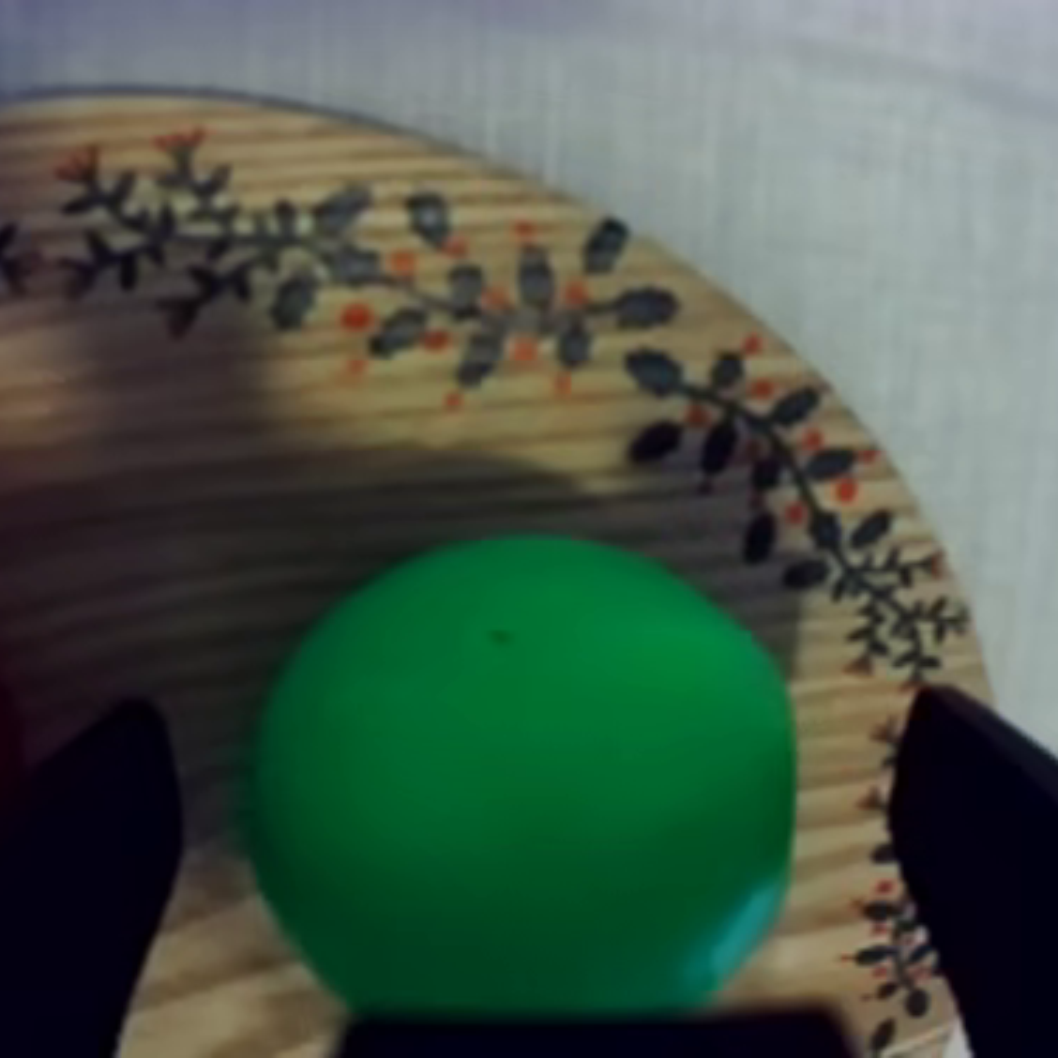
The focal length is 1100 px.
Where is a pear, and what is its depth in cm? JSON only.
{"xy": [527, 778], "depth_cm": 10.7}
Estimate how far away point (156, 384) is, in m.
0.133
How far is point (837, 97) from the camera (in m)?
0.160
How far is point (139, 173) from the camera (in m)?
0.122
